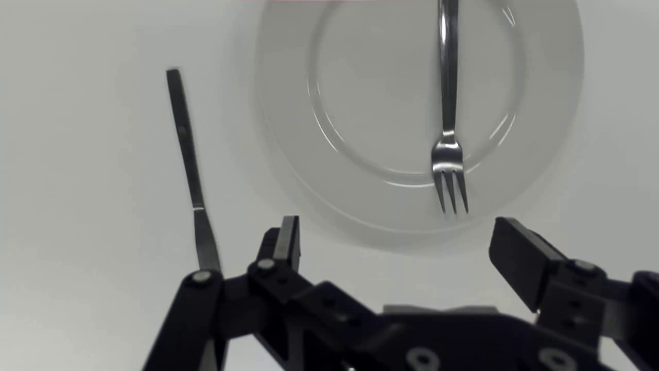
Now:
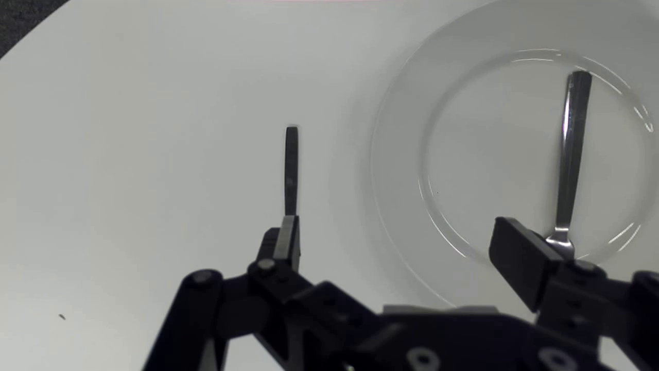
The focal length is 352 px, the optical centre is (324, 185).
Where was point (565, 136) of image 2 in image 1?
[443, 41]
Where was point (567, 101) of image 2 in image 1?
[441, 6]
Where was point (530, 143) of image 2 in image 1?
[412, 54]
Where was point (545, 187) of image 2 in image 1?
[431, 95]
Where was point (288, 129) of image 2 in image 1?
[168, 72]
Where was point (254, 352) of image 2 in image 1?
hidden
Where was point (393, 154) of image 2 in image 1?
[282, 85]
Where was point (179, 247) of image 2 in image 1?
[76, 223]
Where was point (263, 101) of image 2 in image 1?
[133, 47]
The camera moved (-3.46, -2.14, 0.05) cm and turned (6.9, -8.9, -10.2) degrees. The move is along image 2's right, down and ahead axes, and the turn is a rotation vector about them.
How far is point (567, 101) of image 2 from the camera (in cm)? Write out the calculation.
Match in image 1: (441, 6)
Lens distortion: small
With the camera's turn undone = (441, 6) rotated by (-6.9, 8.9, 10.2) degrees = (525, 74)
Disparity in x = 525 - 567 = -42 px
Pixels from centre = 525 - 324 = 201 px
Depth = (focal length × move right - pixels from centre × move ahead) / disparity = (352 × (-3.46) - 201 × 0.05) / (-42) = (-1217.92 - 10.05) / (-42) = -1227.97 / (-42) = 29.2 cm
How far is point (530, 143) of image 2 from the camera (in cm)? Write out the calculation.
Match in image 1: (412, 54)
Lens distortion: small
With the camera's turn undone = (412, 54) rotated by (-6.9, 8.9, 10.2) degrees = (488, 117)
Disparity in x = 488 - 530 = -42 px
Pixels from centre = 488 - 324 = 164 px
Depth = (focal length × move right - pixels from centre × move ahead) / disparity = (352 × (-3.46) - 164 × 0.05) / (-42) = (-1217.92 - 8.2) / (-42) = -1226.12 / (-42) = 29.2 cm
